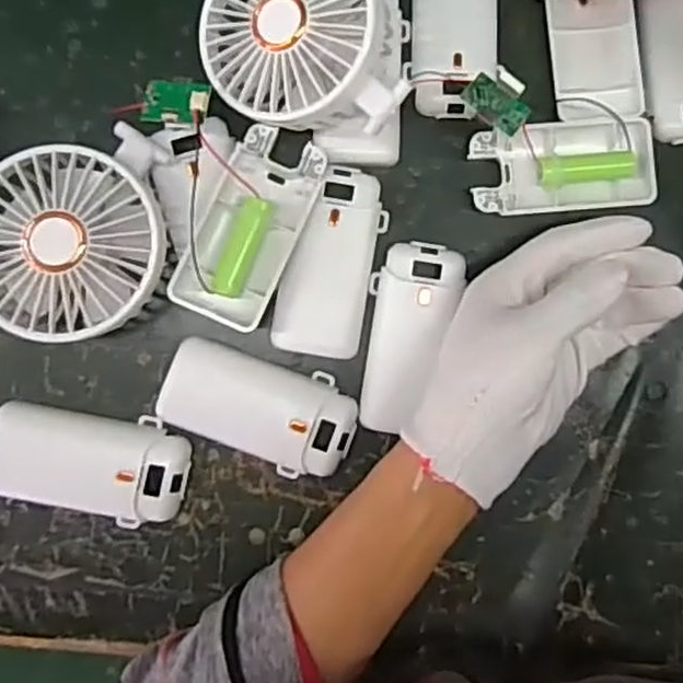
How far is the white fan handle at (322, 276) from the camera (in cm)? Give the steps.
Opposite edges: (354, 168), (311, 357)
Actual span ≈ 9.6 cm
Span in pixels = √((354 − 311)² + (357 − 168)²) = 194 px
Focal length ≈ 760 px
Depth = focal length × actual span / span in pixels = 760 × 9.6 / 194 = 37.6 cm
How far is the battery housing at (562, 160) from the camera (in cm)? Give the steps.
Opposite edges: (471, 189), (656, 171)
Actual span ≈ 9.4 cm
Span in pixels = √((656 − 471)² + (189 − 171)²) = 186 px
Depth = focal length × actual span / span in pixels = 760 × 9.4 / 186 = 38.4 cm
